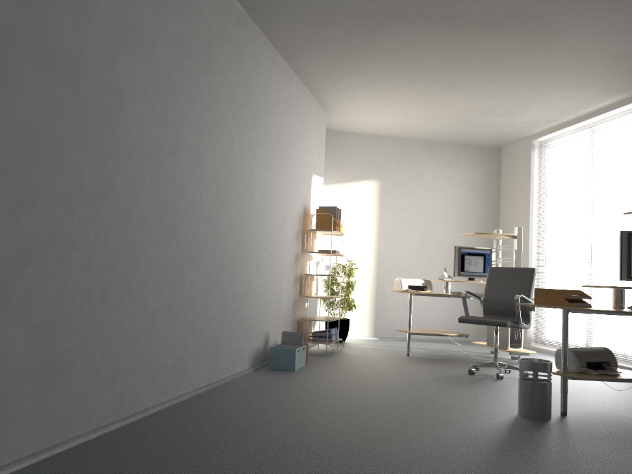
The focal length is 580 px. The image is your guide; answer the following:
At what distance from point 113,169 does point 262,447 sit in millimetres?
1607

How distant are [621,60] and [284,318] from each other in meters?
4.08

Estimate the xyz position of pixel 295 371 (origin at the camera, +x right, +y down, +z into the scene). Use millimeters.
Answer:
(-181, 1205, 5179)

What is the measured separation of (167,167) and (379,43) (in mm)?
2613

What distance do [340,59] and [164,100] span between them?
2625 mm

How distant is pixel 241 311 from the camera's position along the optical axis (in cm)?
481

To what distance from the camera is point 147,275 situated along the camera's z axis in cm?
336

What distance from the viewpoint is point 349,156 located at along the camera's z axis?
841cm

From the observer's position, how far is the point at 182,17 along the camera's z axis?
145 inches

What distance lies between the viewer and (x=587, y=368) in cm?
403

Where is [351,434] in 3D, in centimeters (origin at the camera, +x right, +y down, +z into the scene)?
(19, 108, 316)

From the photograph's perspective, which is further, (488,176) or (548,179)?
(488,176)

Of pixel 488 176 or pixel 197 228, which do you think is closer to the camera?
pixel 197 228

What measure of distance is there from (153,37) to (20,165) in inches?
52.3

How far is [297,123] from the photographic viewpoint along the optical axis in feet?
20.5

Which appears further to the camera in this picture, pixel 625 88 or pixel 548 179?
pixel 548 179

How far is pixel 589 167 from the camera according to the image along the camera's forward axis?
7049mm

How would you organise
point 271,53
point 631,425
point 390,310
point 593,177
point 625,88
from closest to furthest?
point 631,425
point 271,53
point 625,88
point 593,177
point 390,310

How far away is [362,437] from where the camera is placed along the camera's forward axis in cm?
312

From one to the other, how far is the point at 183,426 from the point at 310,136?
432cm

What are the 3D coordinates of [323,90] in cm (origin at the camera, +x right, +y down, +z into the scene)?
(9, -168, 661)

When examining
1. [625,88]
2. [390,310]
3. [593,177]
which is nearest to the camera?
[625,88]

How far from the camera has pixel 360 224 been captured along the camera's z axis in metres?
8.40
